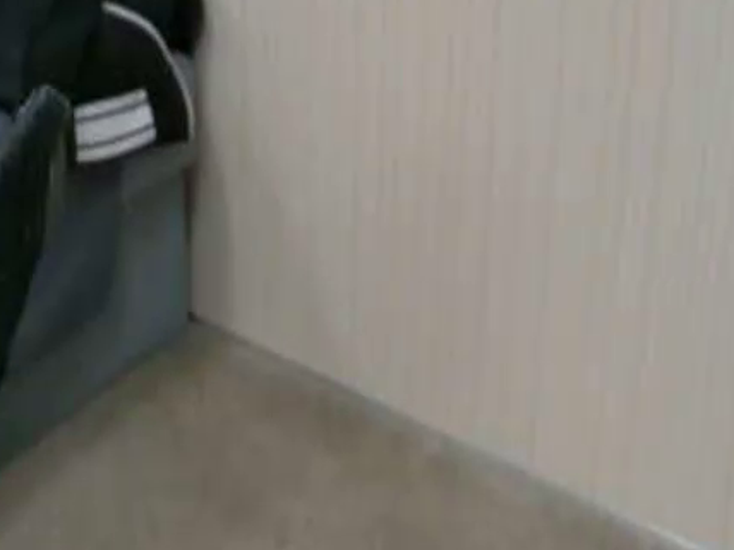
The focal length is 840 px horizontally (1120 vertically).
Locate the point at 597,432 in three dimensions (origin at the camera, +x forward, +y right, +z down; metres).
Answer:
(0.812, 0.218, 0.112)

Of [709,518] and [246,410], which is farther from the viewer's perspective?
[246,410]

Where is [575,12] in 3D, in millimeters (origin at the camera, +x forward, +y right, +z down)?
(728, 183, -174)

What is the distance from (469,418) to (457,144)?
21.9 centimetres

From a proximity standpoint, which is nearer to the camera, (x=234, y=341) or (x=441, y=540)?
(x=441, y=540)

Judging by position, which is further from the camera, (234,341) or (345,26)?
(234,341)

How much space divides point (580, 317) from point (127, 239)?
1.611ft

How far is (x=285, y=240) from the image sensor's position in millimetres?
971

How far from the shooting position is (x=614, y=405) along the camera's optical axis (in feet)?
2.610

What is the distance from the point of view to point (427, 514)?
0.826 meters

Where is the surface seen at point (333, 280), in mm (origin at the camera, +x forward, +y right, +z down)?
(946, -40, 4)

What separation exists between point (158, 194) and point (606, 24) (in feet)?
1.703

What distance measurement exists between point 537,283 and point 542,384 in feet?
0.258

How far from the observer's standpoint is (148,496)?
83.8cm

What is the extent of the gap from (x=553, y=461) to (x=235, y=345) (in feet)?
1.324

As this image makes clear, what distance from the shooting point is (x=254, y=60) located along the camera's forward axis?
93.5 cm

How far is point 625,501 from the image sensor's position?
814mm

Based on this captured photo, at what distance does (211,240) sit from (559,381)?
0.448 meters

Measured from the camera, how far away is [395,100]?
0.847m

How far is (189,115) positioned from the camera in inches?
37.04

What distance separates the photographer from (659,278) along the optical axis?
744 mm
